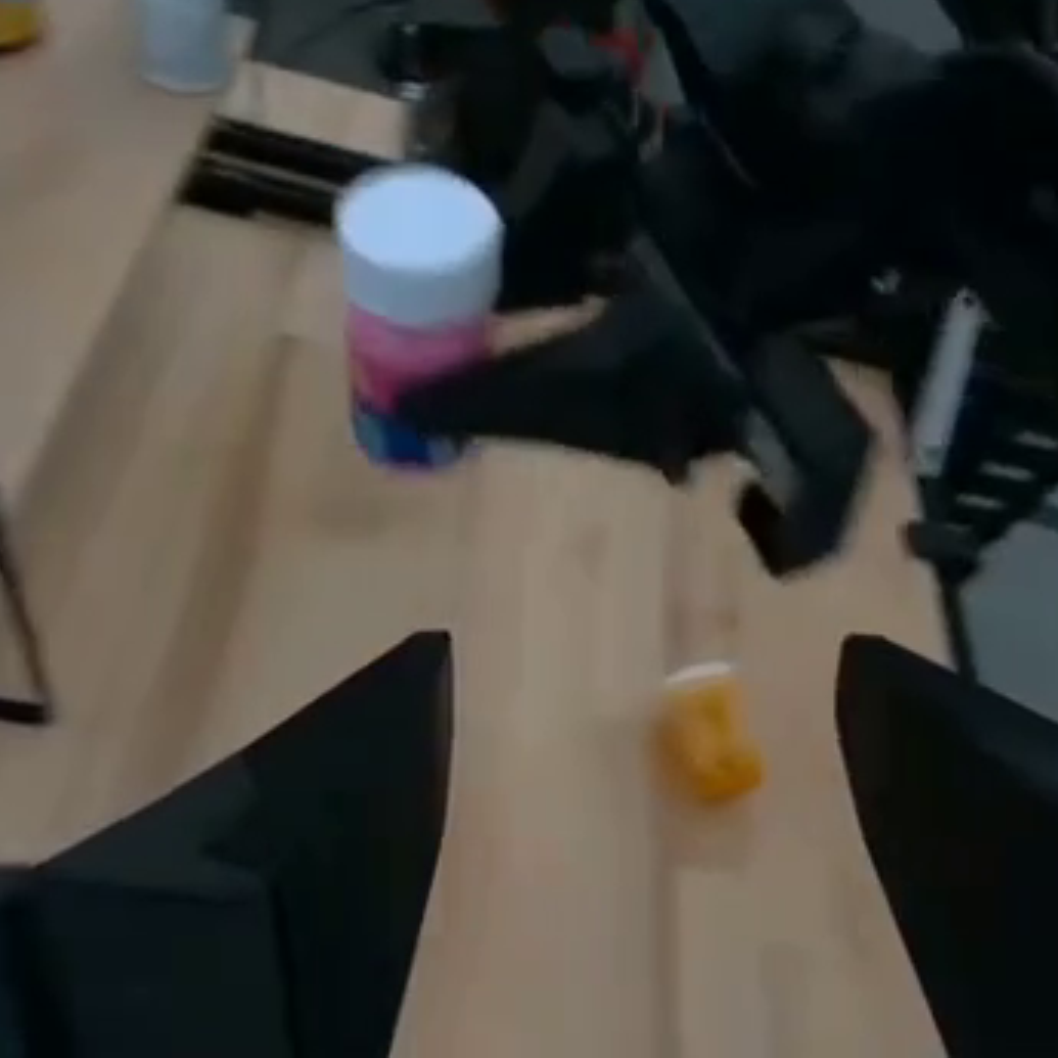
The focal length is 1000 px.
Operator: Judging by the image, how wide do you think the round cap at pixel column 418, row 225 is (centimeters)? Tell me briefly.
Robot: Probably around 3.8 cm.
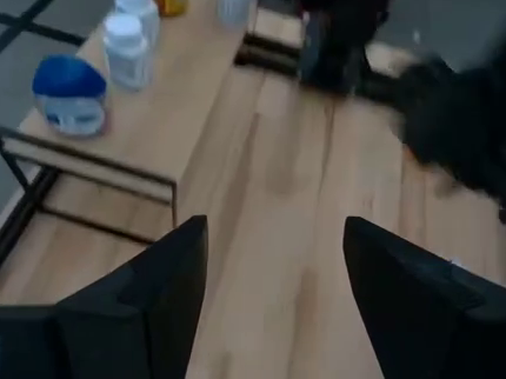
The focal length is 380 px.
Operator: Judging by the image, how wide do you think the white-capped bottle at pixel column 125, row 44 is (centimeters)? Tell me briefly.
Robot: Probably around 4.9 cm.
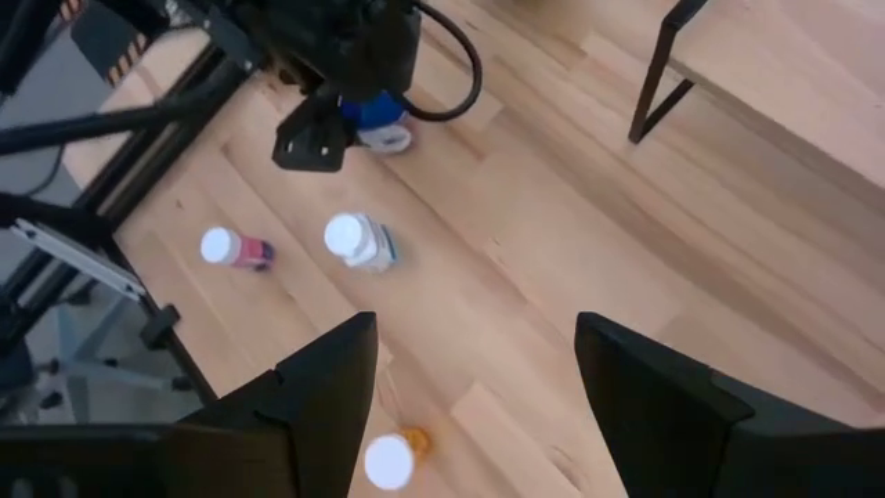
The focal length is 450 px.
Operator: Judging by the image, how wide do you think the white bottle cap at pixel column 219, row 246 is (centimeters)? Tell me briefly.
Robot: Probably around 4.1 cm.
